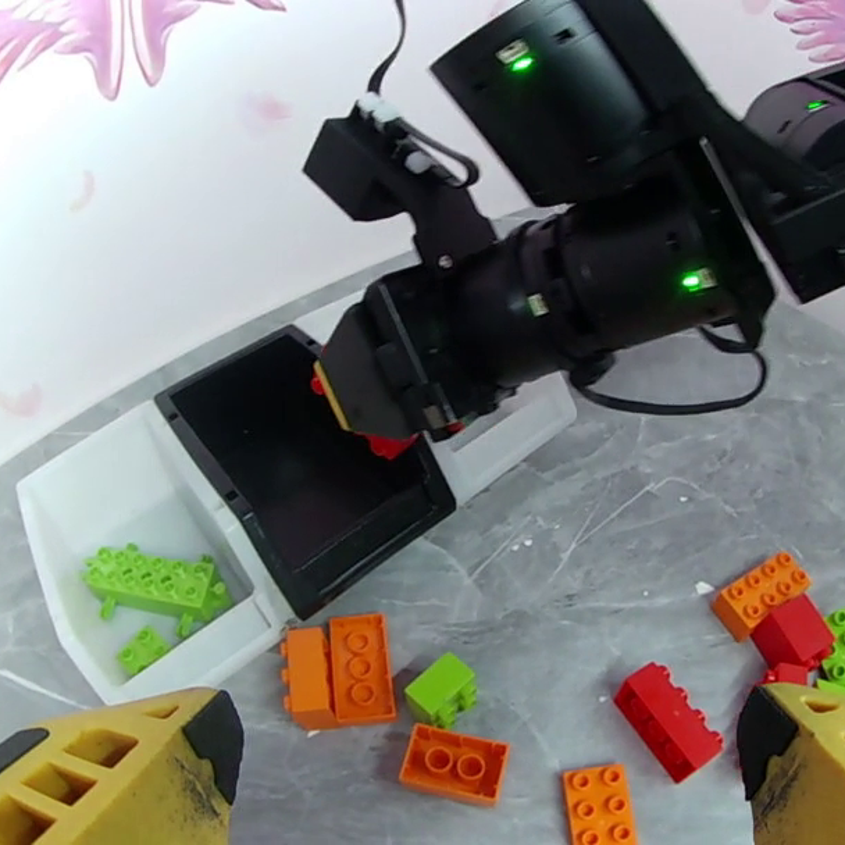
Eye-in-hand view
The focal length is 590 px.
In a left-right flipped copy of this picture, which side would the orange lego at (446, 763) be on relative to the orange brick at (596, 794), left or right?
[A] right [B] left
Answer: A
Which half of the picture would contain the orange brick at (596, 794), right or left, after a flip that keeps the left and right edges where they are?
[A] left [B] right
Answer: B
